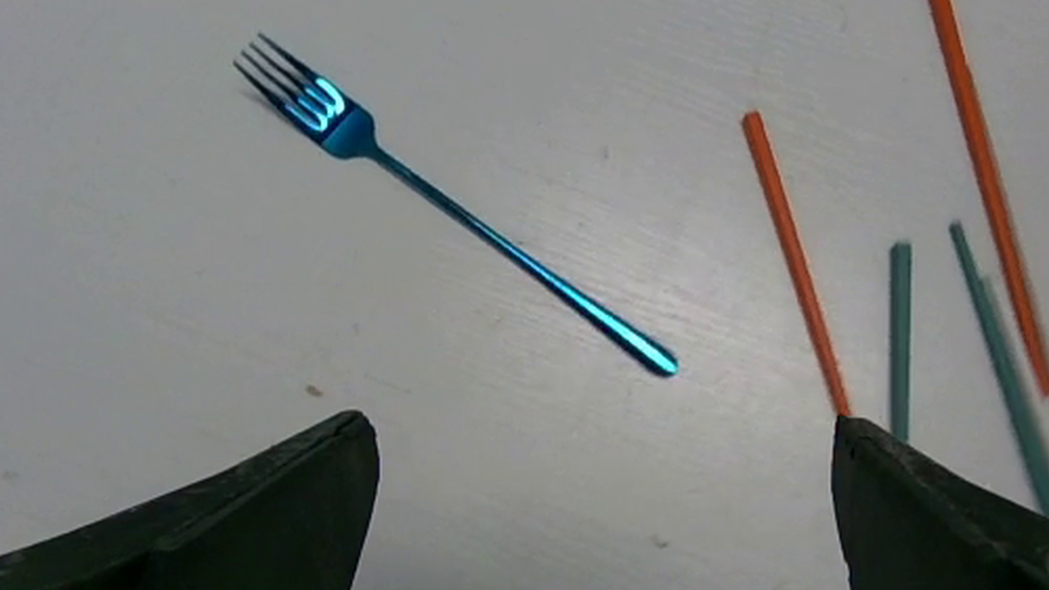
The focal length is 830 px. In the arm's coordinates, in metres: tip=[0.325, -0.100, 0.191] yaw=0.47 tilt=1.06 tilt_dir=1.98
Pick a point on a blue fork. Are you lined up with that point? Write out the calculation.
Blue fork: at (447, 206)
Going straight down, the gripper lands at: (573, 460)
Gap right in the image ≈ -0.053 m
Gap up in the image ≈ 0.102 m
Image right, in the arm's axes = (cos(yaw), sin(yaw)) = (cos(0.47), sin(0.47)) = (0.892, 0.453)
Image up, in the arm's axes = (-sin(yaw), cos(yaw)) = (-0.453, 0.892)
Move = gap right × image right + gap up × image up = -0.053 × (0.892, 0.453) + 0.102 × (-0.453, 0.892) = (-0.093, 0.067) m
Target = tip + move = (0.325, -0.100) + (-0.093, 0.067) = (0.232, -0.033) m
Distance to move = √((-0.093)² + 0.067²) = 0.115 m
Lined up (within 0.02 m)? 0.115 ≥ 0.02, so no
